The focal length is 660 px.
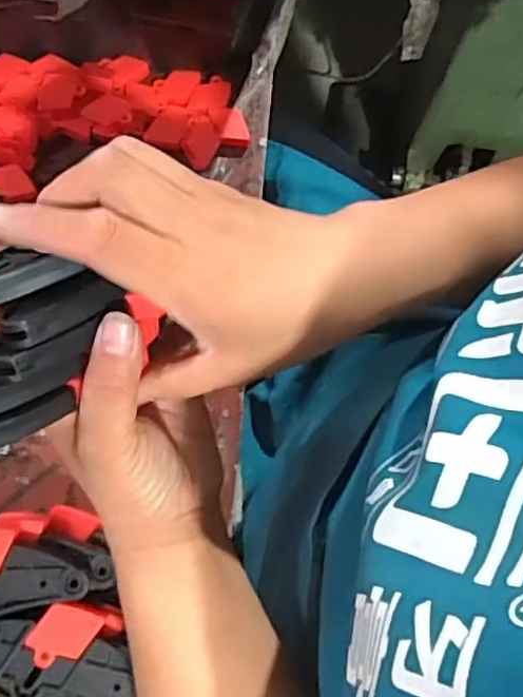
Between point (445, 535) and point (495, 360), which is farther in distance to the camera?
point (495, 360)

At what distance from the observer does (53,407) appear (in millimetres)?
268

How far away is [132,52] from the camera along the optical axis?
0.55 metres

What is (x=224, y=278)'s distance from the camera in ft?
0.79

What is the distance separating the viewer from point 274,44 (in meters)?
0.58

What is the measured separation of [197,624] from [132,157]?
0.20 metres

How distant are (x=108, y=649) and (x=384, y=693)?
25.9 cm

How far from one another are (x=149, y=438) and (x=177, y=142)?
1.104ft

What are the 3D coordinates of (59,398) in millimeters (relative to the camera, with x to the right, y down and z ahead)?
(-82, 18, 269)

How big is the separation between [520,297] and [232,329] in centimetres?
10.6

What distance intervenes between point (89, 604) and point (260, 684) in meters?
0.14

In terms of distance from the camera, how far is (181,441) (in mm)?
316

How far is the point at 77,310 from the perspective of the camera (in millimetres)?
249

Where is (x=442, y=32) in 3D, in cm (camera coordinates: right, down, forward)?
(25.6, -45.4, 89.7)

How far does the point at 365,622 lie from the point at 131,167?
0.17 metres

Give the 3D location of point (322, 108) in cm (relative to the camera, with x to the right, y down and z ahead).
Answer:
(13.8, -56.5, 148.0)

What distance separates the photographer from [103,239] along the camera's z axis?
0.23 metres

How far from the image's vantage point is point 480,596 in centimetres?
18.0

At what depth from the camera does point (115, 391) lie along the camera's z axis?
10.09 inches
